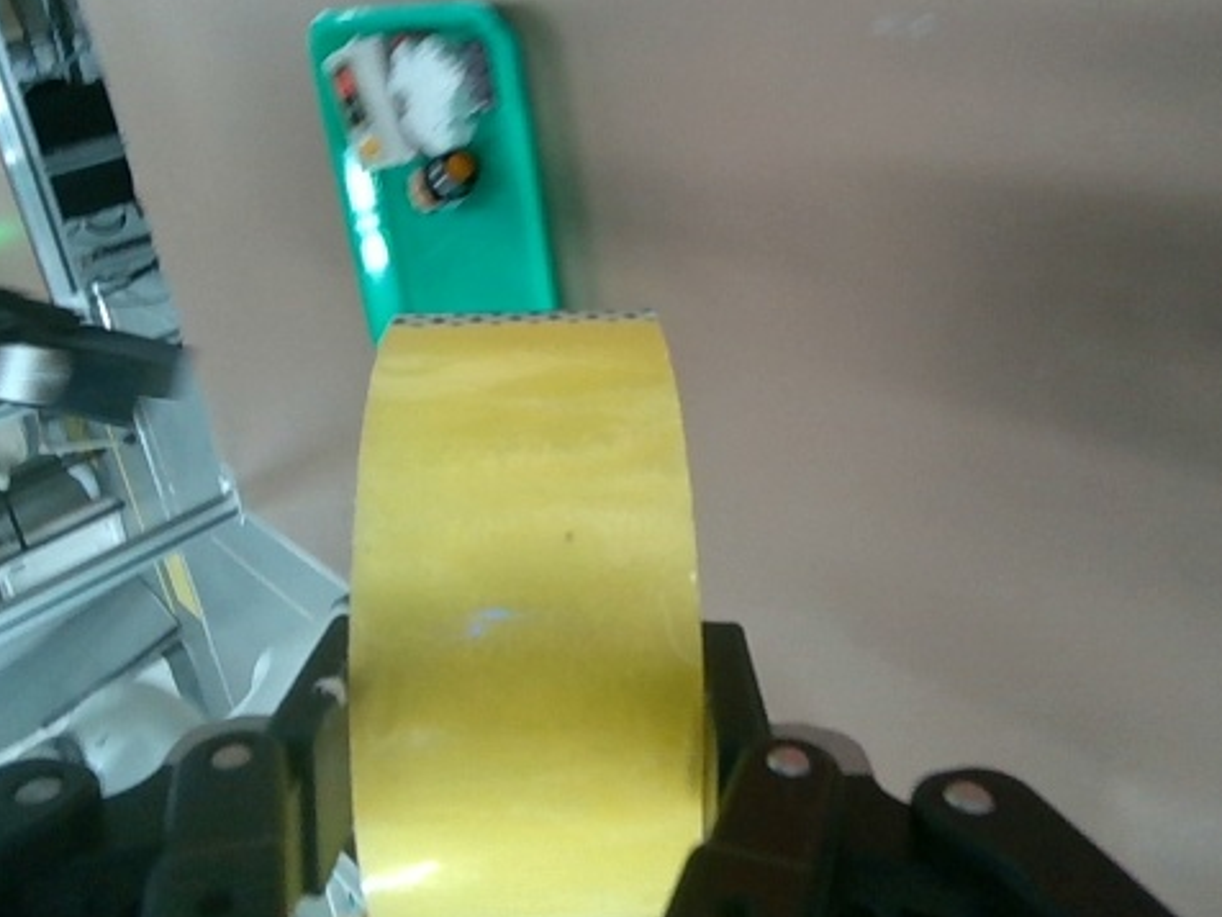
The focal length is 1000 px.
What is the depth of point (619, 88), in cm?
65.4
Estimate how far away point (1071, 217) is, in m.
0.47
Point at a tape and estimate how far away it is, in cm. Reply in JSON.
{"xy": [527, 602], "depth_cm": 14.0}
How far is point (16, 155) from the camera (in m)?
1.80
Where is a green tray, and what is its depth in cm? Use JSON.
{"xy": [476, 255], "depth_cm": 82.4}
